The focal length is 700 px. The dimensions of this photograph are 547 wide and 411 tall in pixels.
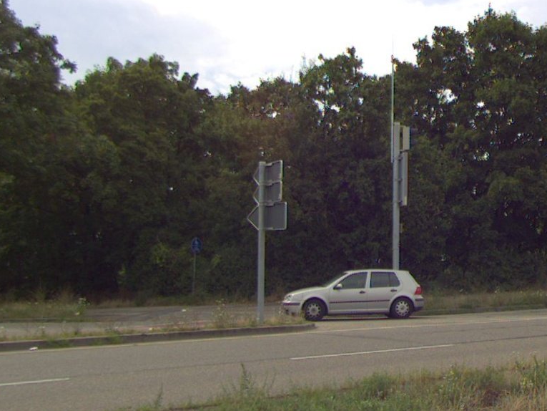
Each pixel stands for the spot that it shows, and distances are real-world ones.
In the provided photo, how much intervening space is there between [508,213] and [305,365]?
26.3 metres

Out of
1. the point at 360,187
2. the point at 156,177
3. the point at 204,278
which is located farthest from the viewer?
the point at 156,177

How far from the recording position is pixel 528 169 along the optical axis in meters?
27.8

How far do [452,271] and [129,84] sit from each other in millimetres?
17616

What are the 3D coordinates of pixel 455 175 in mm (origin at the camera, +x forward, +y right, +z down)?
(29123, 7683, -1280)

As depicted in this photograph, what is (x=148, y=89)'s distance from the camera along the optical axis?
1365 inches

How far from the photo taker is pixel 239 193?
29186 mm

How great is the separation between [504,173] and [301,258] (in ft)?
29.8

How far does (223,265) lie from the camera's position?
29902 millimetres

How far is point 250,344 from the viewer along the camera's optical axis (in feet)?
37.0

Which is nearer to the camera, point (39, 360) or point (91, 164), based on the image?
point (39, 360)

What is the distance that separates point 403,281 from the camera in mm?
19820

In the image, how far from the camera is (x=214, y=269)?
30015 millimetres

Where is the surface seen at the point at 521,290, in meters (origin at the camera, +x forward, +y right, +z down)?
(23.71, 8.72, 2.86)

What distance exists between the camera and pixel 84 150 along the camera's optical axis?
31609 mm

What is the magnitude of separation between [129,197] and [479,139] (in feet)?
51.9

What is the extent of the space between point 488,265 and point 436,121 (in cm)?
977

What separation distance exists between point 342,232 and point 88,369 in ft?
67.1

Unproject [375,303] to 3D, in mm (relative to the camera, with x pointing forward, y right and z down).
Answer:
(19676, 2864, 2647)

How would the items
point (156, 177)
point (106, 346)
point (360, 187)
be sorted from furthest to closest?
point (156, 177) > point (360, 187) > point (106, 346)

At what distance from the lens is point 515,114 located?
28980mm

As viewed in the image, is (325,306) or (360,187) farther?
(360,187)

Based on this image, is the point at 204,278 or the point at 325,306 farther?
the point at 204,278
